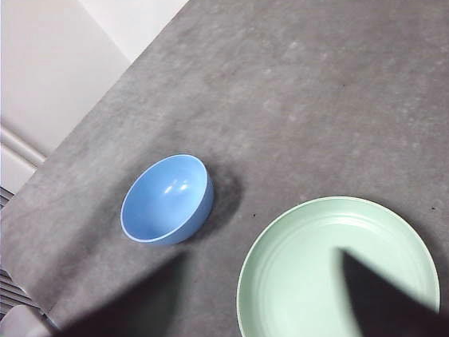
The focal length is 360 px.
The width of the bowl is 13.0 cm.
The z-distance from the camera to the plate is 38.3 cm.
